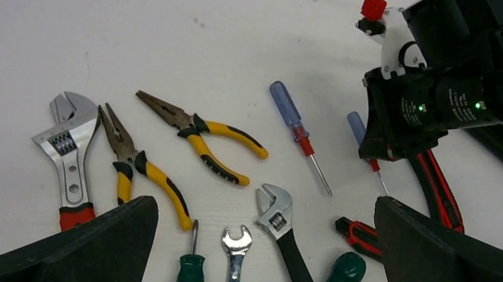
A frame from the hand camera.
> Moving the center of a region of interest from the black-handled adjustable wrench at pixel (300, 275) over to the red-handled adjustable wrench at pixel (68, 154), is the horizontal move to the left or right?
left
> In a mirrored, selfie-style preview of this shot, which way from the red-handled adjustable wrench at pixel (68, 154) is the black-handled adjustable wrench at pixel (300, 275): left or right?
left
